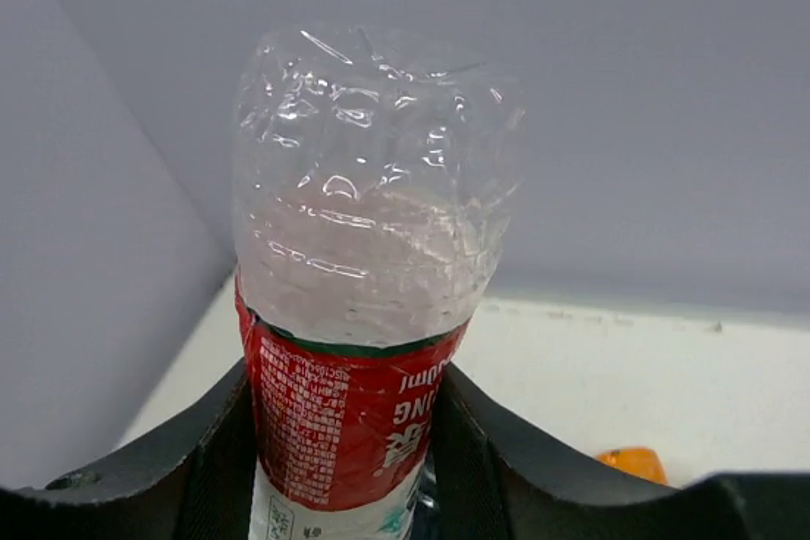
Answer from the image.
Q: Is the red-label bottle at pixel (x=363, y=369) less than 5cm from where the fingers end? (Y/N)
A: Y
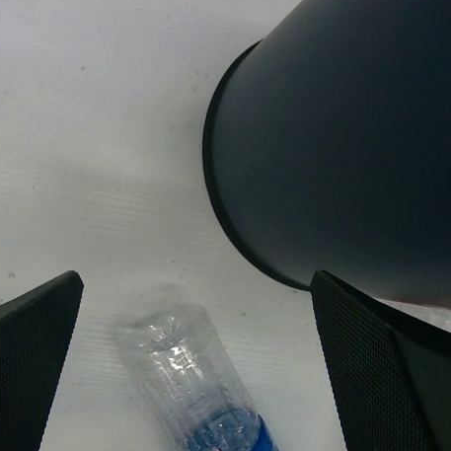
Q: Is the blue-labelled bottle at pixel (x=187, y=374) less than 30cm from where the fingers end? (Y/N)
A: Y
